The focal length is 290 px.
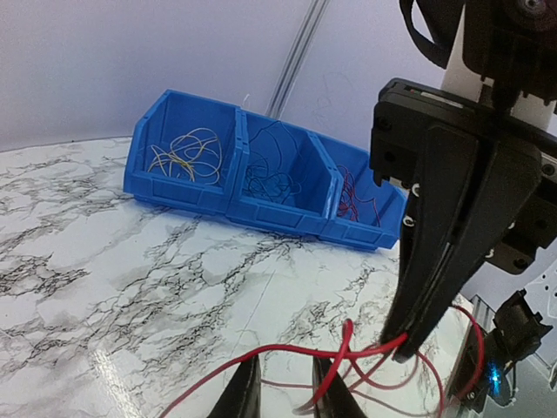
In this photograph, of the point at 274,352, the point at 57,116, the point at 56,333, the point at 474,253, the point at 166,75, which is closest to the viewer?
the point at 474,253

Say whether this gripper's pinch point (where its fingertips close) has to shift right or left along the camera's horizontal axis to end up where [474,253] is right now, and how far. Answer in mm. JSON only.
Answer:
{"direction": "right", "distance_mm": 58}

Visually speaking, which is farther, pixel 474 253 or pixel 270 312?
pixel 270 312

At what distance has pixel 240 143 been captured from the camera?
0.406m

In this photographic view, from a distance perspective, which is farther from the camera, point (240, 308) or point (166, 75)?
point (166, 75)

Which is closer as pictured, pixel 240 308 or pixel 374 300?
pixel 240 308

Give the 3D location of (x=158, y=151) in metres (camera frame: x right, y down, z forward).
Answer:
(-0.230, -0.117, 0.499)

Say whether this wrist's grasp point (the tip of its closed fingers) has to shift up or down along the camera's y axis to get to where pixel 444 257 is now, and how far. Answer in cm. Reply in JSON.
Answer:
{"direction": "up", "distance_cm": 4.0}

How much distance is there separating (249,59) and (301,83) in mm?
173

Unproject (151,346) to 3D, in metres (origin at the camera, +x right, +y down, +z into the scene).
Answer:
(-0.129, 0.128, 0.248)

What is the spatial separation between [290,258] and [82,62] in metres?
0.505

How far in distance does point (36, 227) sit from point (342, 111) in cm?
68.5

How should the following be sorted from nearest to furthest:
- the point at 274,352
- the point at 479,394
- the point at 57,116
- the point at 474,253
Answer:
the point at 474,253, the point at 274,352, the point at 479,394, the point at 57,116

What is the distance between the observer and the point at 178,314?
29.0cm

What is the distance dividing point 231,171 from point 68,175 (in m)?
0.273

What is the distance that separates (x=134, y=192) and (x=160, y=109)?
0.541ft

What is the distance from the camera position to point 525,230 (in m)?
0.108

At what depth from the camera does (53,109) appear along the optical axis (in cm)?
40.4

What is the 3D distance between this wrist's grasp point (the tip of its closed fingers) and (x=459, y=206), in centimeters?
8.0

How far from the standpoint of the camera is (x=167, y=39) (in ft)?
1.597

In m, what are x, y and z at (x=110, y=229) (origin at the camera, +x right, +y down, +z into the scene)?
(-0.227, 0.019, 0.340)

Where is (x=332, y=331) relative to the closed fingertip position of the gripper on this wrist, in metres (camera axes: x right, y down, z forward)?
(0.060, 0.093, 0.254)

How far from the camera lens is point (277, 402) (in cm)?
24.8

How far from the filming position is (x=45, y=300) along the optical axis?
0.227 metres

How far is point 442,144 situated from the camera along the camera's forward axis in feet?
0.303

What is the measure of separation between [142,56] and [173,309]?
0.478m

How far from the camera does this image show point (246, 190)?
530 millimetres
